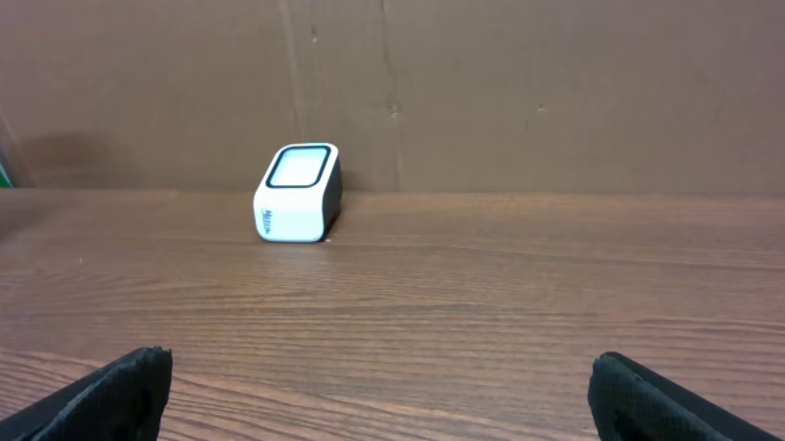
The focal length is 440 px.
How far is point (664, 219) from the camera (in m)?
0.50
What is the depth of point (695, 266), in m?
0.42
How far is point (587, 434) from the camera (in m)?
0.27
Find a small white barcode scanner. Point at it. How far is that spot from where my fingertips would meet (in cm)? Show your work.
Where the fingertips would meet: pixel (380, 372), depth ~ 9.5 cm
Small white barcode scanner: pixel (298, 193), depth ~ 52.2 cm
Forward = object depth - fingertip depth = 52.2 - 9.5 = 42.7 cm
Right of the fingertips ~ -9.7 cm
Down from the fingertips ~ -5.4 cm
Straight-line distance = sqrt(forward**2 + right**2 + down**2) = sqrt(42.7**2 + (-9.7)**2 + (-5.4)**2) = 44.1 cm
